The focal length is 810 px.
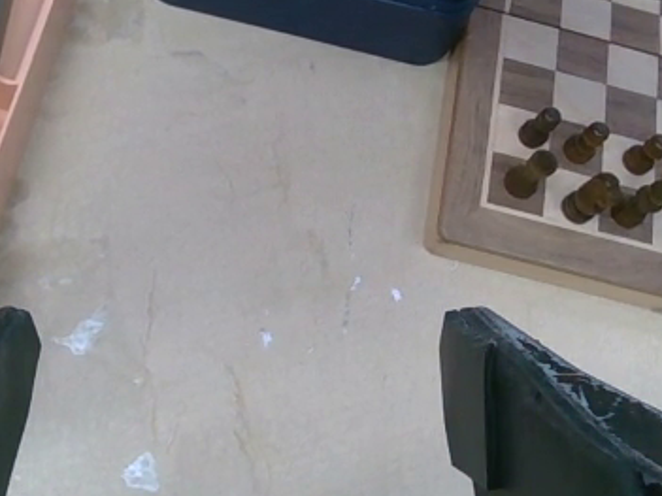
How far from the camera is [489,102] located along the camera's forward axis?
0.440 metres

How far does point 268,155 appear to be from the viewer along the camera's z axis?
432 mm

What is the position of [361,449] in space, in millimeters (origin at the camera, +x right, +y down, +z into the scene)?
(14, 96, 396)

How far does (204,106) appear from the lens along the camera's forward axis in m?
0.433

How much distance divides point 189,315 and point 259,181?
3.16 inches

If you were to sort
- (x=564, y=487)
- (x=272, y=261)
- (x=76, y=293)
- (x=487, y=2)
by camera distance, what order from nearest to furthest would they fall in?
1. (x=564, y=487)
2. (x=76, y=293)
3. (x=272, y=261)
4. (x=487, y=2)

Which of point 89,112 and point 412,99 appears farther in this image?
point 412,99

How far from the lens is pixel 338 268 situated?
1.382 feet

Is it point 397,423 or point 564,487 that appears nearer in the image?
point 564,487

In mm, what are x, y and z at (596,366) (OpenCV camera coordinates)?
(138, 61, 434)

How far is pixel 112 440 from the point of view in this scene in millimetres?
375

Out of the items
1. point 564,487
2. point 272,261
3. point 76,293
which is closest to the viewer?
point 564,487

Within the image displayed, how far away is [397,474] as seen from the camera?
0.397 metres

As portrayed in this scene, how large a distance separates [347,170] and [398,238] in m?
0.046

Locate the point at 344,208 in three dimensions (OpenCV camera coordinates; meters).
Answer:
(0.006, -0.022, 0.432)

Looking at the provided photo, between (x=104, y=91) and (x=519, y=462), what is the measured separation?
1.188 ft

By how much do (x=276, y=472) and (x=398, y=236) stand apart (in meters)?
0.135

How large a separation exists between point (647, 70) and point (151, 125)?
0.928 feet

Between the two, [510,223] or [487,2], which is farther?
[487,2]

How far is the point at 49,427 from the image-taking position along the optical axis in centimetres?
37.1

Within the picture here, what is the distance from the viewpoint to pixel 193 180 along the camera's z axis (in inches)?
16.52

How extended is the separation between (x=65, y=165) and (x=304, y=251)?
131mm

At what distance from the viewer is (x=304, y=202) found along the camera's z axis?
428 mm
